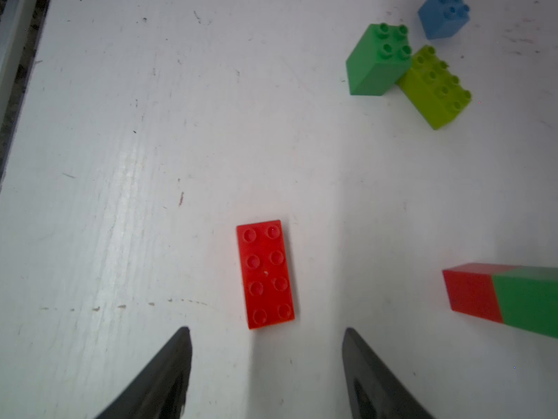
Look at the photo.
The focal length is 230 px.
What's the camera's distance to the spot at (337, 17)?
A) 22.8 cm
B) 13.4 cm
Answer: A) 22.8 cm
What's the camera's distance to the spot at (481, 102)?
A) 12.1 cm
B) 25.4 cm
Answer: B) 25.4 cm
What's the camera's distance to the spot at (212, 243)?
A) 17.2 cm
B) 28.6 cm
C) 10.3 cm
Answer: A) 17.2 cm
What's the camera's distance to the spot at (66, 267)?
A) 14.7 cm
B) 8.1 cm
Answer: A) 14.7 cm
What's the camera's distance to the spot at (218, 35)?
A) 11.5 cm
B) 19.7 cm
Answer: B) 19.7 cm
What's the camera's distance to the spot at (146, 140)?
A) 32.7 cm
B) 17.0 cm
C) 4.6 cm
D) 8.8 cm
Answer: B) 17.0 cm
